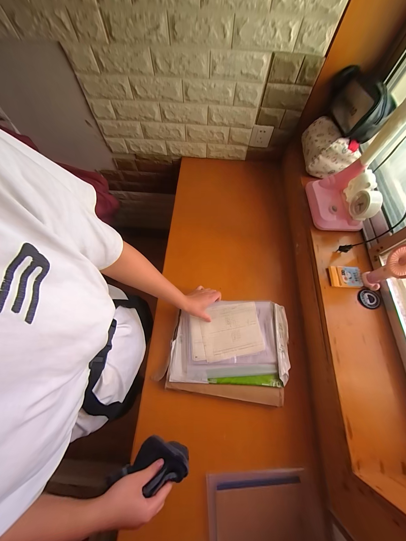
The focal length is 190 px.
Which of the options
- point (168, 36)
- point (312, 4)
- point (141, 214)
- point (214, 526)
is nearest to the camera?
point (214, 526)

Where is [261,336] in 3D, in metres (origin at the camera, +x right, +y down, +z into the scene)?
(0.178, 0.201, 0.589)

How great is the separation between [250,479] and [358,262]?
688 millimetres

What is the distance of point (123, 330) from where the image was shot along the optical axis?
1.376ft

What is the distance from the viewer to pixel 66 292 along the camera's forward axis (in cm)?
22.6

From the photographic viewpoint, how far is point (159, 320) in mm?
668

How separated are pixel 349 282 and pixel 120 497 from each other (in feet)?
2.35

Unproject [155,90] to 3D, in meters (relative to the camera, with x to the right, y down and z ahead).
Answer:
(-0.182, -0.684, 0.737)

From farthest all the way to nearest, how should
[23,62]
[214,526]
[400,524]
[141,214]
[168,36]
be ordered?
[141,214] > [23,62] > [168,36] > [214,526] > [400,524]

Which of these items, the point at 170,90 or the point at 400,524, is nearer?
the point at 400,524

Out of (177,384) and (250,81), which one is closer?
(177,384)

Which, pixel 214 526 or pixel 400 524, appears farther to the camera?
pixel 214 526

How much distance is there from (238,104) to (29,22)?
2.327ft

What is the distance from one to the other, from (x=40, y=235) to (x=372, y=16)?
98.3 centimetres

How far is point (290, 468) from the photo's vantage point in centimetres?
49.7

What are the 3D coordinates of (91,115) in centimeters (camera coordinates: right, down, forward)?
(-48.6, -67.7, 84.7)

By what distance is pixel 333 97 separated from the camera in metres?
0.70

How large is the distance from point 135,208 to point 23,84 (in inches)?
27.74

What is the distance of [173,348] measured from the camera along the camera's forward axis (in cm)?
58.7

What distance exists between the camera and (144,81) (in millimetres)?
719

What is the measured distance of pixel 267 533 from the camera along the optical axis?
46.5cm

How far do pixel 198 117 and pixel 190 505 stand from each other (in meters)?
1.29

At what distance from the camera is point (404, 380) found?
47.3 cm
